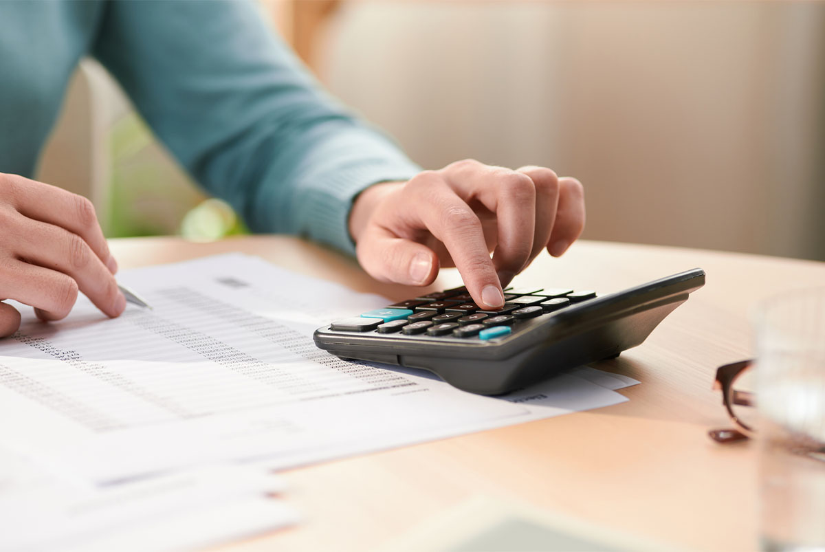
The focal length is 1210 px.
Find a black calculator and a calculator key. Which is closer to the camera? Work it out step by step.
Black calculator: at (507, 330), depth ≈ 45.1 cm
Calculator key: at (388, 313), depth ≈ 50.2 cm
Comparison: 45.1 < 50.2
Answer: black calculator
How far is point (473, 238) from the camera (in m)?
0.521
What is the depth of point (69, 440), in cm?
40.0
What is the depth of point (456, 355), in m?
0.450
